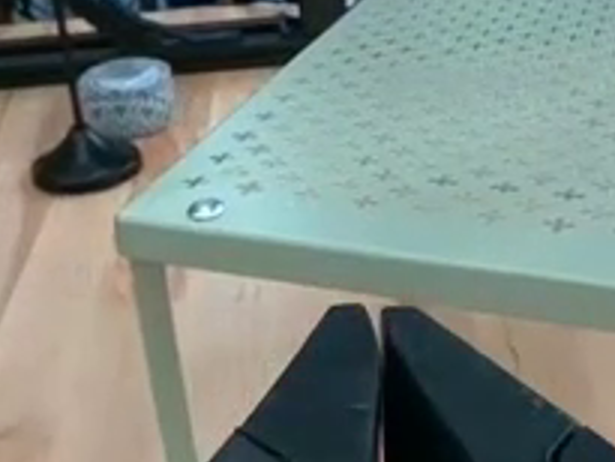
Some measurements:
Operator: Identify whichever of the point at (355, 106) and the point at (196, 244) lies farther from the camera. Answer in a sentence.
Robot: The point at (355, 106) sits farther back.
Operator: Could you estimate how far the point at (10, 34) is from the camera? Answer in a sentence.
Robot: It's 0.856 meters away.
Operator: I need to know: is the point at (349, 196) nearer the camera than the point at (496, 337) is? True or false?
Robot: true
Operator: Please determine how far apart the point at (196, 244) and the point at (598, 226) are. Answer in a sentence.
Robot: They're about 0.097 meters apart.
